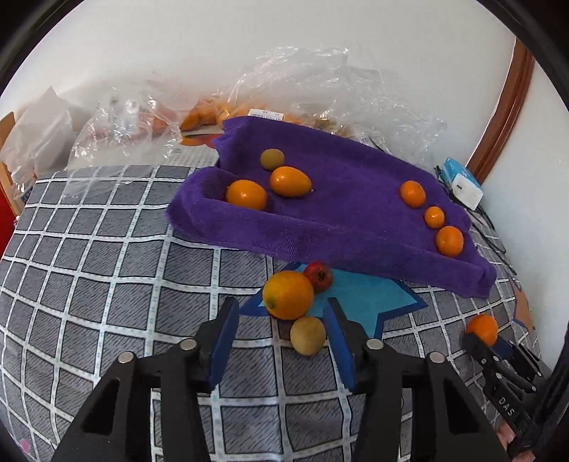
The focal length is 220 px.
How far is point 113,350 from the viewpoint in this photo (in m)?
0.10

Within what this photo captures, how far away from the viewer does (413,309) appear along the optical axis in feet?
0.56

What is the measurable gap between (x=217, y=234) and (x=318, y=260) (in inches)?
3.21

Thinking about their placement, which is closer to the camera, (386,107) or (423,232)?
(423,232)

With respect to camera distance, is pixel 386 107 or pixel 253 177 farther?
pixel 386 107

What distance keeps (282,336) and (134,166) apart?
236mm

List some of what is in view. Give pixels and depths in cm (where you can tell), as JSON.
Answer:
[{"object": "yellow-green fruit", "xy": [307, 335], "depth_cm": 12.4}, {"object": "purple towel", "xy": [355, 227]}, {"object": "red fruit", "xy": [319, 276], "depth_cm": 15.3}, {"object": "large kumquat", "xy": [288, 295], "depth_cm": 13.1}]

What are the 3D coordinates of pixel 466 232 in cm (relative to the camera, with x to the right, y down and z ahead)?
(25.4, -2.0, 22.1)

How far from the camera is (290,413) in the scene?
103 mm

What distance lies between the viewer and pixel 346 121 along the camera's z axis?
1.058ft

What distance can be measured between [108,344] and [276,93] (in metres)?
0.40

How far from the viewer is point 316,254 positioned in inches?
6.62

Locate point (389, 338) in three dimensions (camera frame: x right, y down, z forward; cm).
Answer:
(8.7, 7.4, 15.0)

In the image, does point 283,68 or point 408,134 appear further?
point 408,134

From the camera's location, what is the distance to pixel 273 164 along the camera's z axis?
23.2 cm

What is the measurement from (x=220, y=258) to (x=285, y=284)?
60 mm

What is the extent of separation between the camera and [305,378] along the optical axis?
120mm

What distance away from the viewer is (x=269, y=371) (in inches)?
4.66
